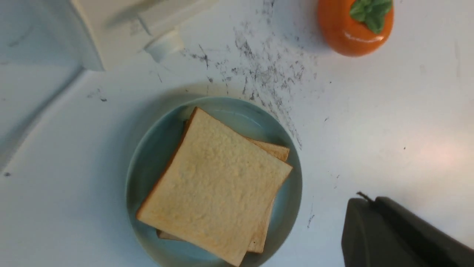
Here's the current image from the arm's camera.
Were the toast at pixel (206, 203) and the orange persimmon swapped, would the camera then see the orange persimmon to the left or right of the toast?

left

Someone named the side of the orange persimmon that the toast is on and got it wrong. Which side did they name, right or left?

right

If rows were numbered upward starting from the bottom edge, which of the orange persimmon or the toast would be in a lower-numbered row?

the toast

